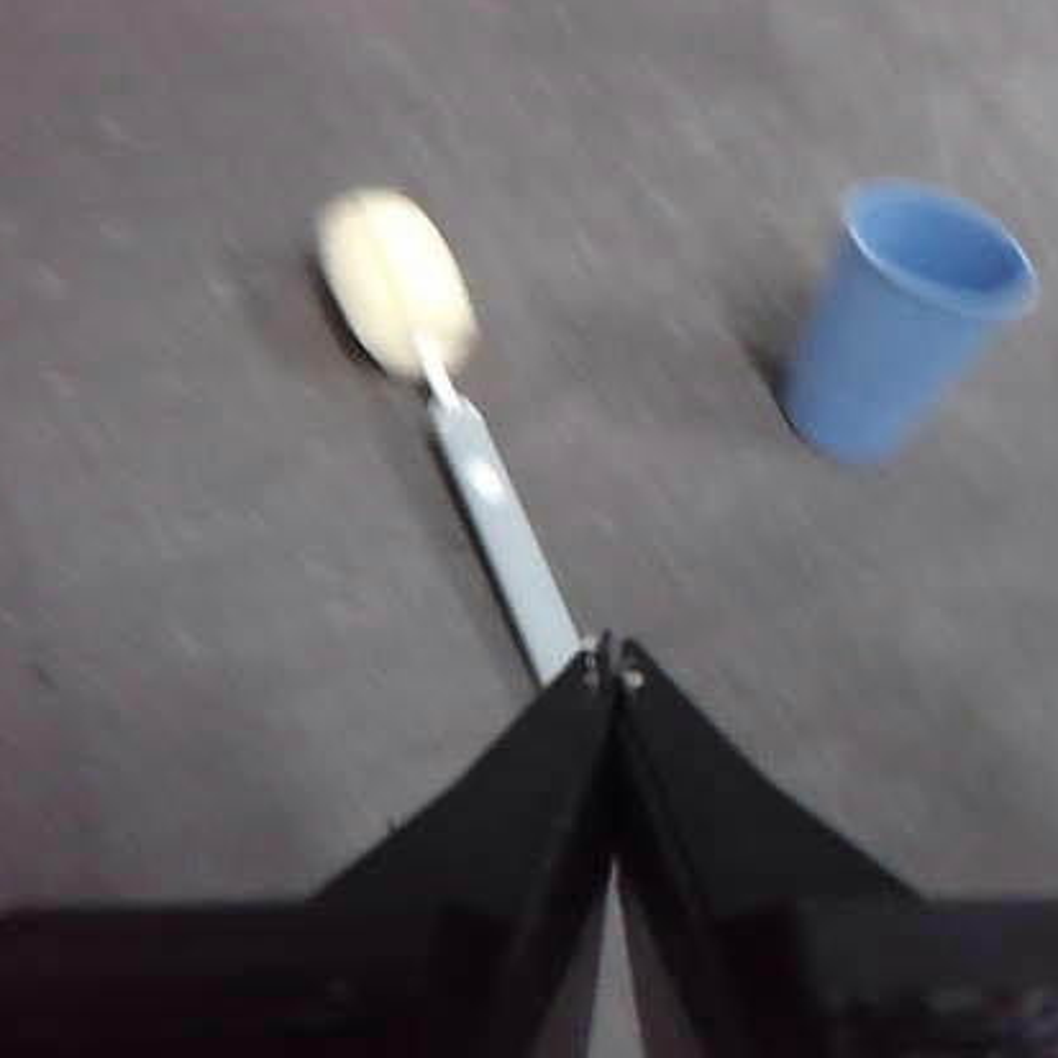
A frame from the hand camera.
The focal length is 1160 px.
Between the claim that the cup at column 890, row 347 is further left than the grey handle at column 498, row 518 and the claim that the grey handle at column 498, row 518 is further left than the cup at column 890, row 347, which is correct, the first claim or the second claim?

The second claim

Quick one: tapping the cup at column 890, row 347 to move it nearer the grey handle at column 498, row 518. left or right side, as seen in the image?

Right

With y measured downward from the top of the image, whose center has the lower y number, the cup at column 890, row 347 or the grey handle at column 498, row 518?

The cup

